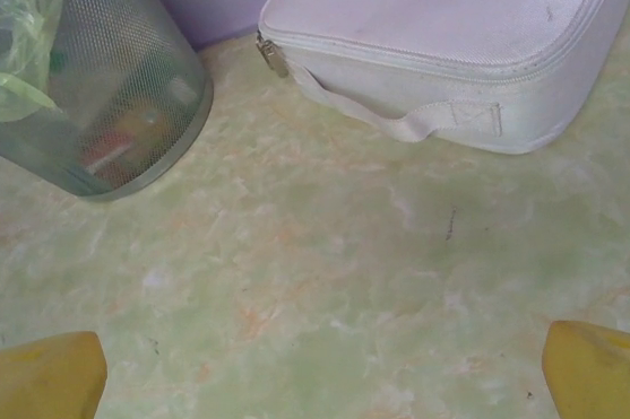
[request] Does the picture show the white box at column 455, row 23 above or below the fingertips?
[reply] above
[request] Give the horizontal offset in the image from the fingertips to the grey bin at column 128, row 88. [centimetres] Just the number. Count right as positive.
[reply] -16.6
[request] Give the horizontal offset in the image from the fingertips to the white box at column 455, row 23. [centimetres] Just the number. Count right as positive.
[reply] 8.9
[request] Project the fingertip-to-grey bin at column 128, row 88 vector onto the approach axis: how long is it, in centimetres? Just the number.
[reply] 31.4
